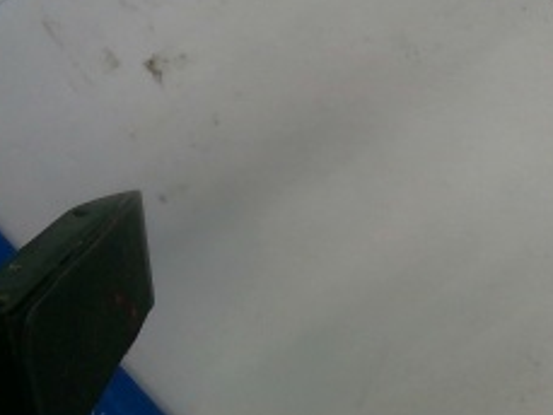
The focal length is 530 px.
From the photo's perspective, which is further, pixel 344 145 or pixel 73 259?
pixel 344 145

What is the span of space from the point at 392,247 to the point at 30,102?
0.452 ft

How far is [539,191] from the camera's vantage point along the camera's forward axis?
0.630 ft

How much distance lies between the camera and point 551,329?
0.208 m

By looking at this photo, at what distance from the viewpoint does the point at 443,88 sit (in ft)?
0.594

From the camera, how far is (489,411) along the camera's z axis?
0.219 m

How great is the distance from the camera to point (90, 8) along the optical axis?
174 mm

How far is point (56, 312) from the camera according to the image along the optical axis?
0.070 metres

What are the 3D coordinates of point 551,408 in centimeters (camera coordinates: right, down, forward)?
(11.8, 8.7, 21.9)

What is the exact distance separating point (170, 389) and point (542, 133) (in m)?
0.174

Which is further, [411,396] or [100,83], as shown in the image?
[411,396]

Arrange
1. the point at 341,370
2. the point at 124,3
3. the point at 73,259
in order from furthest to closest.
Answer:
the point at 341,370 → the point at 124,3 → the point at 73,259

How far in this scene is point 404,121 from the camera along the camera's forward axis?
185 millimetres

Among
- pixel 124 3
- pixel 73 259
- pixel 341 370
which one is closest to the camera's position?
pixel 73 259

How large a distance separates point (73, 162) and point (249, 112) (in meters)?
0.064

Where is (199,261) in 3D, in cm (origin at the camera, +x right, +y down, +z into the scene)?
(-2.8, 2.0, 19.9)

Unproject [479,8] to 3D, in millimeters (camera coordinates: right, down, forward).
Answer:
(70, -69, 173)

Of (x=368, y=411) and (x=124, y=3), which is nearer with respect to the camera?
(x=124, y=3)

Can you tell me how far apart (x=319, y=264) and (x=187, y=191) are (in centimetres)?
5.6

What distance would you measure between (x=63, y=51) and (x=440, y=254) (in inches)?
6.01

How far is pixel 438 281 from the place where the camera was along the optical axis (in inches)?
7.97

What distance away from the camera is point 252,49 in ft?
0.582

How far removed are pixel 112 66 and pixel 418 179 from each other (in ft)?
0.376
